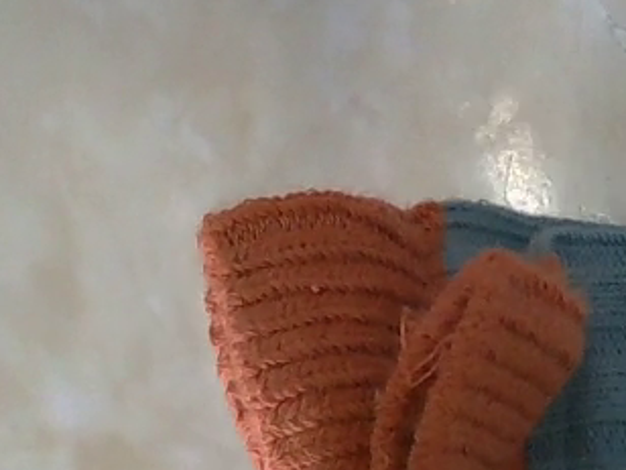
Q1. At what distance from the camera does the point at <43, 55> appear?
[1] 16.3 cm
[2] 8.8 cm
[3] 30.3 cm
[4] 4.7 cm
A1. [1] 16.3 cm

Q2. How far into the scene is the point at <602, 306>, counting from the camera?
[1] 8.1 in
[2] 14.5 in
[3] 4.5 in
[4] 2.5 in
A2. [3] 4.5 in

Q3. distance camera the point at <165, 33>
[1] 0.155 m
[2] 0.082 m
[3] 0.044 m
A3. [1] 0.155 m

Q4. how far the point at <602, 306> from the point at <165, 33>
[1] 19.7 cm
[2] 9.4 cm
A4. [2] 9.4 cm

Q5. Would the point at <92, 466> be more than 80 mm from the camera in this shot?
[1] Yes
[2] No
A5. [1] Yes

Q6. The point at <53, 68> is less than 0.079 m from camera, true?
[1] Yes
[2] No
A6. [2] No

